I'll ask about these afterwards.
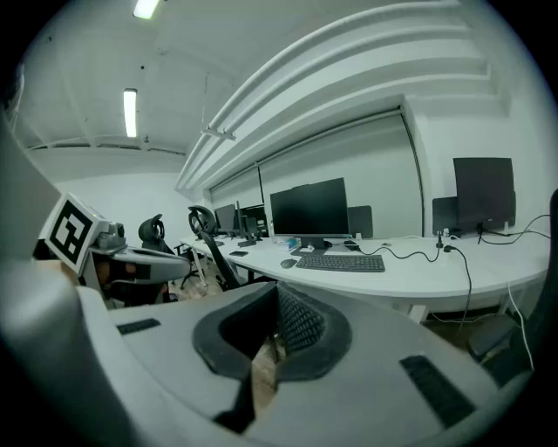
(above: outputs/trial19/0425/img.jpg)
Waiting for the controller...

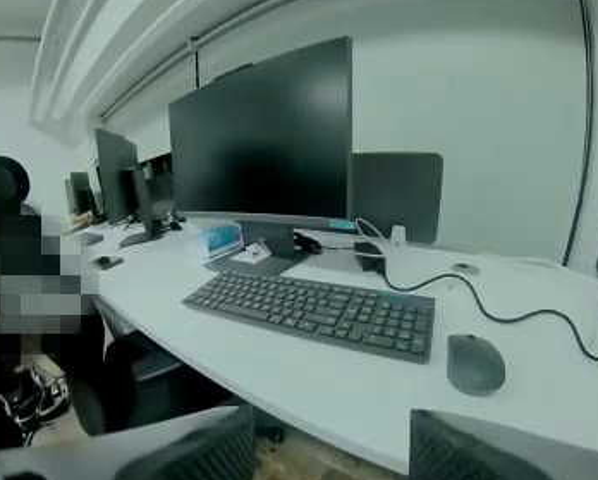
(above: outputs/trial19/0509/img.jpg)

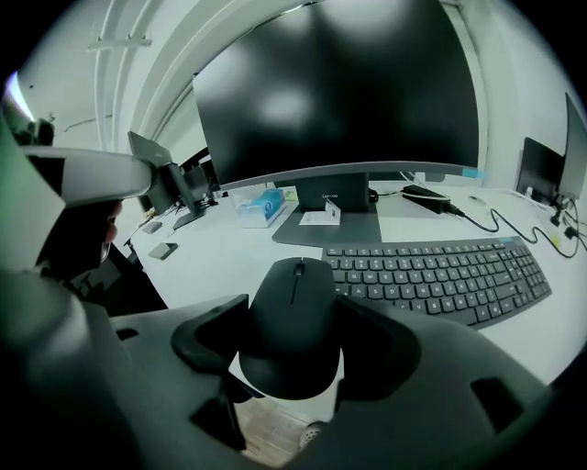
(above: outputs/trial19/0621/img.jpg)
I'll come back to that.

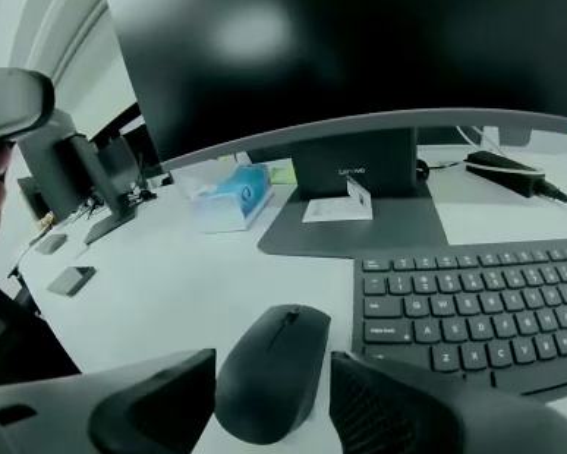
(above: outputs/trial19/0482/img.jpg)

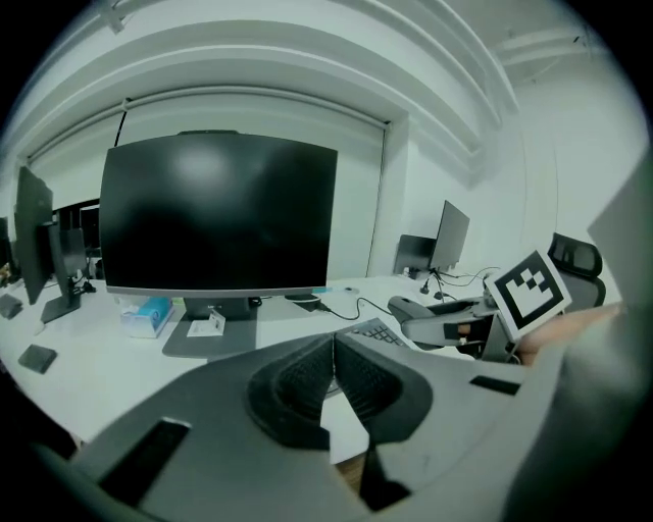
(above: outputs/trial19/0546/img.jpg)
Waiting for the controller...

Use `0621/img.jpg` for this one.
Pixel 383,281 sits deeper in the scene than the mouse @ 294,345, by 6.8cm.
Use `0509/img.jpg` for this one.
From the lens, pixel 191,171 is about 67.1cm away.
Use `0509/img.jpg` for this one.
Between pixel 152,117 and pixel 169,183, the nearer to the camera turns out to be pixel 169,183.
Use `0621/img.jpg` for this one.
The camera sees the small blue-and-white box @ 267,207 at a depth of 34.3cm.
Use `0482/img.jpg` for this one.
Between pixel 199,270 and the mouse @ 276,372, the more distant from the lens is pixel 199,270.
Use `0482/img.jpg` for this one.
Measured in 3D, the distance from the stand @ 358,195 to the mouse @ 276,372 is 22.4cm.
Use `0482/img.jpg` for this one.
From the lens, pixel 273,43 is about 18.5cm away.
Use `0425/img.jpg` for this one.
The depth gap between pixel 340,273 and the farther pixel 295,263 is 19.3cm.
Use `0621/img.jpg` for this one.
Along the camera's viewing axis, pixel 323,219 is 30.3cm out.
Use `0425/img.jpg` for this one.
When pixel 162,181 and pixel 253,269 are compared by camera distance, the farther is pixel 162,181.
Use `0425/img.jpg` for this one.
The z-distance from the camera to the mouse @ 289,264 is 69.3cm.
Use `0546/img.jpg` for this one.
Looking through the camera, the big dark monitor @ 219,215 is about 24.0cm away.
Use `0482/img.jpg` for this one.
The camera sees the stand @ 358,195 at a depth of 27.1cm.
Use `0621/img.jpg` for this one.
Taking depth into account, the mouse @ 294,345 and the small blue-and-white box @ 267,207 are 30.8cm apart.
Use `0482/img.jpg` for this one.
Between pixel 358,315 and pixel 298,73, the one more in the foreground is pixel 358,315.
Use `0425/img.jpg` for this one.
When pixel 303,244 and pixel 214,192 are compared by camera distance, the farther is pixel 214,192.
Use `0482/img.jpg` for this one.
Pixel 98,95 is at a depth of 99.5cm.
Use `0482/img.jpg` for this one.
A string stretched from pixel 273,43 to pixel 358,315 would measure 25.4cm.
